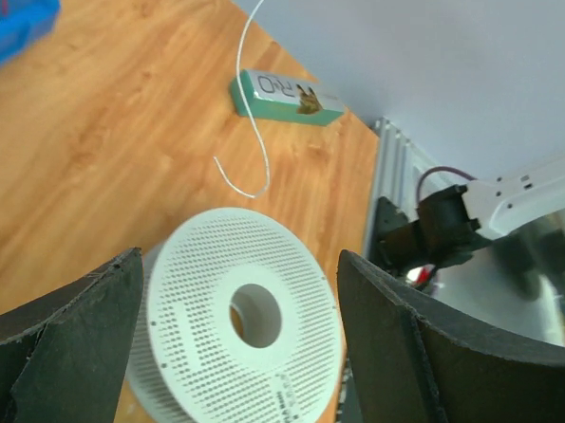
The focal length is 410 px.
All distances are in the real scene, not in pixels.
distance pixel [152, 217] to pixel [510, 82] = 646 millimeters
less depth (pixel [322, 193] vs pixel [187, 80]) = Pixel [187, 80]
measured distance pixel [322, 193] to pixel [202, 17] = 307 millimeters
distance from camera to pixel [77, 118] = 384 millimeters
